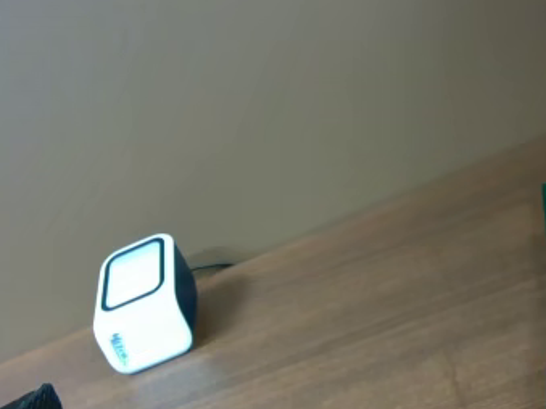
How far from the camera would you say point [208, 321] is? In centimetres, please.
55.0
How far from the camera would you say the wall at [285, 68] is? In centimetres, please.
57.1
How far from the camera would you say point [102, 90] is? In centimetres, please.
57.7
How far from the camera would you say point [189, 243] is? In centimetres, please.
64.4
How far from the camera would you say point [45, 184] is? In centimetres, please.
61.3
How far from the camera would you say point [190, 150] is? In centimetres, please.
60.2
